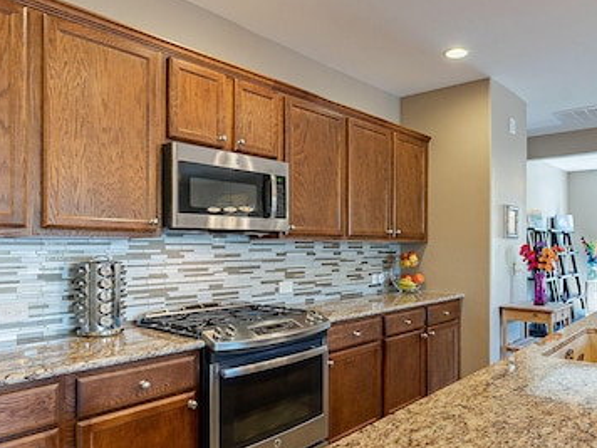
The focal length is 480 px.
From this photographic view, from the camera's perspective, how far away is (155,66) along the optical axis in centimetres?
246

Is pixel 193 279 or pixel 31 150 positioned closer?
pixel 31 150

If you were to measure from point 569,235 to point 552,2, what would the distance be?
6.06 meters

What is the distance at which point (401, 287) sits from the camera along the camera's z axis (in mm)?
4073

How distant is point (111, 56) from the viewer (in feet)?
7.59

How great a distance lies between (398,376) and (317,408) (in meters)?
0.91

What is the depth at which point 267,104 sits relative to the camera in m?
2.96

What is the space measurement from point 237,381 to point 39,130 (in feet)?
4.38

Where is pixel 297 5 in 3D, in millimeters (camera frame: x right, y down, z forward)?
(14, -1259, 2867)

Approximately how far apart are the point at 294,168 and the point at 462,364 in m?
2.19

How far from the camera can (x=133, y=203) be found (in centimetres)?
235

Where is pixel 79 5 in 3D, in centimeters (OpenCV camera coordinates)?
(-98, -99, 240)

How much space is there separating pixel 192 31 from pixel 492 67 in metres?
2.21

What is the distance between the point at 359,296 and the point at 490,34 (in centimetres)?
217

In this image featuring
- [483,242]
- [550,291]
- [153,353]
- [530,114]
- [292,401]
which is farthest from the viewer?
[550,291]

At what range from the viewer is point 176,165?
2450mm

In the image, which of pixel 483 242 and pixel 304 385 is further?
pixel 483 242

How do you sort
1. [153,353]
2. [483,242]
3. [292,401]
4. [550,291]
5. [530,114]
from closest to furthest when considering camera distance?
[153,353]
[292,401]
[483,242]
[530,114]
[550,291]

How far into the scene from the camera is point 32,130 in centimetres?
208

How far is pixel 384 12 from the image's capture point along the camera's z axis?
2872 millimetres

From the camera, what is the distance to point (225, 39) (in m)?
3.10

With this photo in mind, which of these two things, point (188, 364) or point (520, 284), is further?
point (520, 284)

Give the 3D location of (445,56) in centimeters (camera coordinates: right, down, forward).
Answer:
(108, -122, 344)
